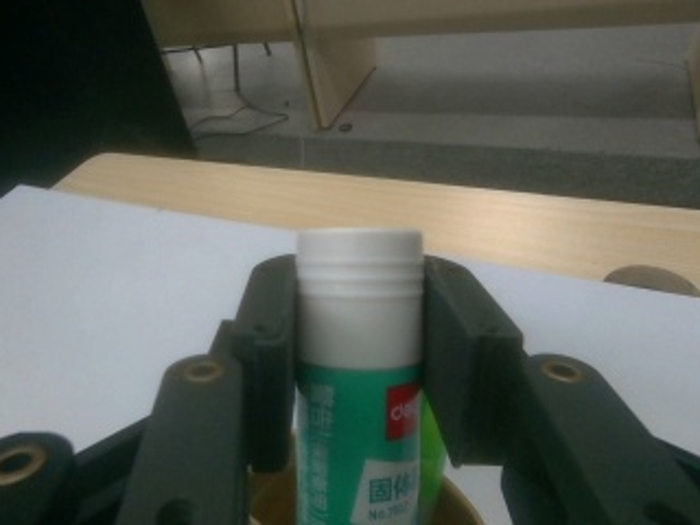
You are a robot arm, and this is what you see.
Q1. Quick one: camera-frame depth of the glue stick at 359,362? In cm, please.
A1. 7.6

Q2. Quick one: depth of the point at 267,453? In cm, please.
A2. 7.0

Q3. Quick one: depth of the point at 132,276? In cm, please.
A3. 33.3

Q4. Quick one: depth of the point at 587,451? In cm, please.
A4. 5.4

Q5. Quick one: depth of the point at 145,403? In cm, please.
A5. 25.4

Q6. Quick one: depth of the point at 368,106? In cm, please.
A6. 186.9

